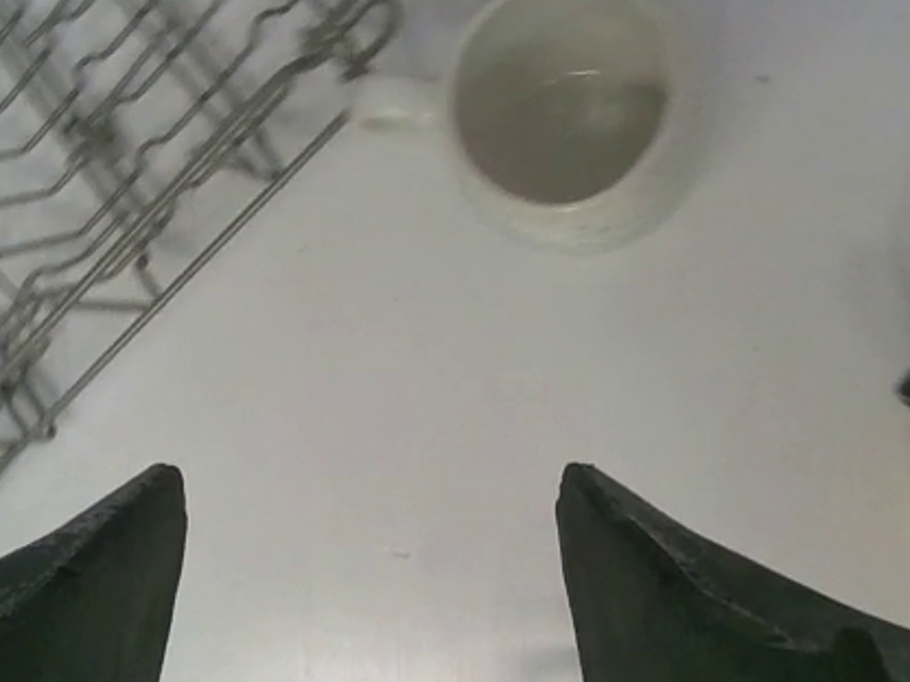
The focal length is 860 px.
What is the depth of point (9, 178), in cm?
45.4
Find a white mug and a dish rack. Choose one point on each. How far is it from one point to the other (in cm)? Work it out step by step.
White mug: at (563, 110), depth ~ 35.0 cm
Dish rack: at (38, 71), depth ~ 44.5 cm
Gap across the image ~ 26.0 cm
Depth gap = 44.5 - 35.0 = 9.5 cm
Total distance = sqrt(gap across the image**2 + depth gap**2) = sqrt(26.0**2 + 9.5**2) = 27.7 cm
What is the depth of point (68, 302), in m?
0.441
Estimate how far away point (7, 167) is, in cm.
45.5
